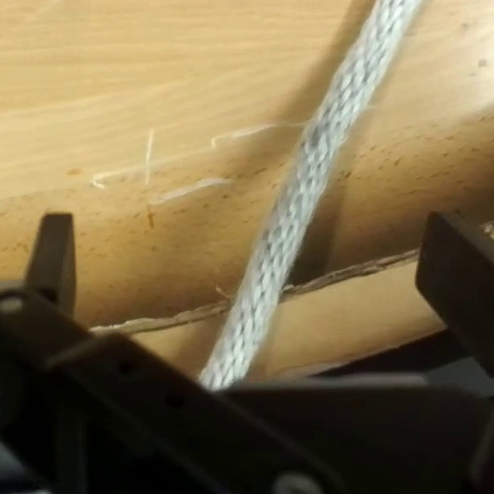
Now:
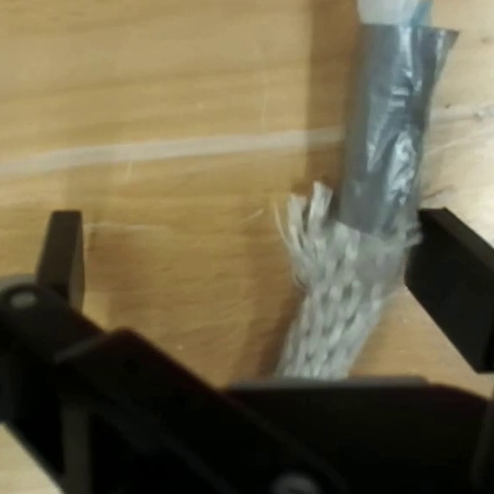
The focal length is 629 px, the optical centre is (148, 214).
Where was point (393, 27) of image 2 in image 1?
out of view
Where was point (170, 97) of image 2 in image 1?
out of view
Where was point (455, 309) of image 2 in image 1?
on the gripper
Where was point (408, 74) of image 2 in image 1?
out of view
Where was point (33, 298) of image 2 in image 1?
on the gripper
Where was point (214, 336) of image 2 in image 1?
out of view
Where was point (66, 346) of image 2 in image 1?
on the gripper
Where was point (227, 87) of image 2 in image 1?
out of view
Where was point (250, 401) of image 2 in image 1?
on the gripper
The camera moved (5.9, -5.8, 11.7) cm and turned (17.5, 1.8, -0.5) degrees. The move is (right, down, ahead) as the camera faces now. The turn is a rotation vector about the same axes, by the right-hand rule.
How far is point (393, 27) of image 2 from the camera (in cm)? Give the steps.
Match in image 1: out of view, so can't triangulate
Depth by eye ≈ 14.1 cm
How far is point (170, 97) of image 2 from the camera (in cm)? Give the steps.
Match in image 1: out of view, so can't triangulate
Depth by eye ≈ 15.9 cm
